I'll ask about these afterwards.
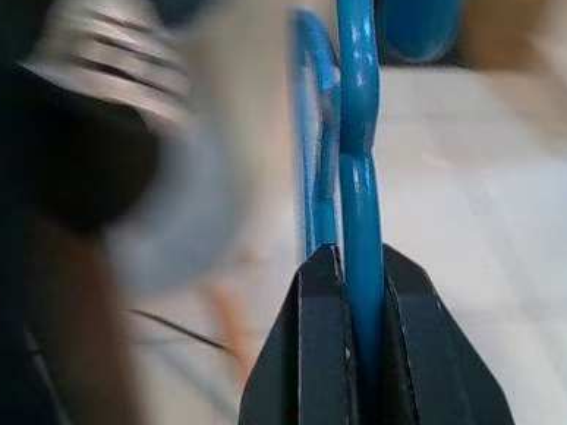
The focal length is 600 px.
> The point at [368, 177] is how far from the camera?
Roughly 8.7 cm from the viewpoint.
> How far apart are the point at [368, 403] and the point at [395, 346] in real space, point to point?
Just about 0.9 cm.
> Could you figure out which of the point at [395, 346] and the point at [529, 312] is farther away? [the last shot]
It's the point at [529, 312].
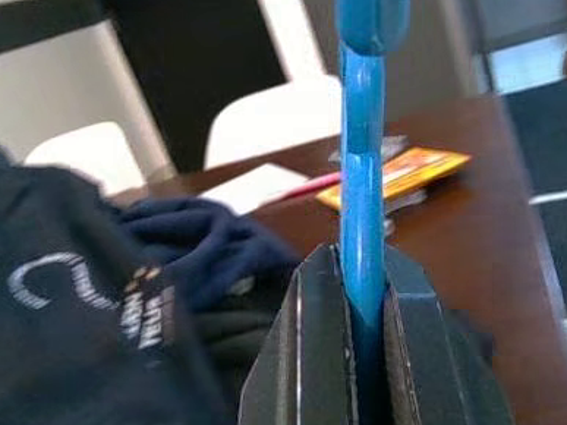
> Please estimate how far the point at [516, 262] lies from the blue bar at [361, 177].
Just about 34.4 cm.
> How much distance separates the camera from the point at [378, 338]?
I'd say 8.5 cm.
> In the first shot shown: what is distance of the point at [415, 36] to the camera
Maybe 9.6 cm.
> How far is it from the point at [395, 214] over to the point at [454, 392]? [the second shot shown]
They're about 46.4 cm apart.
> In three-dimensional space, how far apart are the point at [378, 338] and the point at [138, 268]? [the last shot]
Close to 25.5 cm.
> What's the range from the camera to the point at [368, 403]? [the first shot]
That's 7.9 cm.
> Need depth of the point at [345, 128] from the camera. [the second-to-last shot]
Approximately 8.6 cm.
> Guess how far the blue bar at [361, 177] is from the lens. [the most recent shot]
About 8.8 cm.
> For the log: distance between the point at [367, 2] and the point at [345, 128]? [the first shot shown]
~1.8 cm
